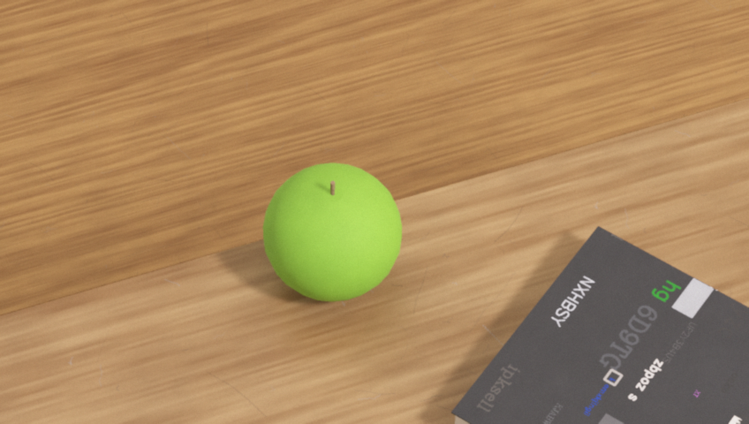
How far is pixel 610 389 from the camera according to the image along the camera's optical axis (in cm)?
146.2

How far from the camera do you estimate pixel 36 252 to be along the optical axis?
2680 millimetres

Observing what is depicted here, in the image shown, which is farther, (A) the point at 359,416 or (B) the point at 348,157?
(B) the point at 348,157

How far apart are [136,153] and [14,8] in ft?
0.792

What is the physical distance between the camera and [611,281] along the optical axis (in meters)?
1.506

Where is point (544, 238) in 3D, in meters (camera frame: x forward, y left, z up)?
(1.557, -0.099, -0.015)

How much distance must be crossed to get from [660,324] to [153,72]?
140.5 cm

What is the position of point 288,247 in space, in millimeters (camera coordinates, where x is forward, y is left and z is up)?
(1483, 48, -20)

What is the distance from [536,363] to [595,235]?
95mm

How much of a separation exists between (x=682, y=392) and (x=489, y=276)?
143 mm

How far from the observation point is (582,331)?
4.872ft

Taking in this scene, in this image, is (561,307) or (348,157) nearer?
(561,307)

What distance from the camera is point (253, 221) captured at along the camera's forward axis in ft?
8.883

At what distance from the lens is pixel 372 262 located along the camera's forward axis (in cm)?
148.5

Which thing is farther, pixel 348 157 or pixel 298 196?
pixel 348 157

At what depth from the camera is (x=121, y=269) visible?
2.669 metres

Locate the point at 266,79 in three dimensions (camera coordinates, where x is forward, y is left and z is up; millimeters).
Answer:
(2819, 114, 140)

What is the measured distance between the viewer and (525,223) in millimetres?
1564

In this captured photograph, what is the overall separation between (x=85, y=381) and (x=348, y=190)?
0.182 metres

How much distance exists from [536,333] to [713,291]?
0.343 ft

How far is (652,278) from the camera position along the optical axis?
1.507 metres
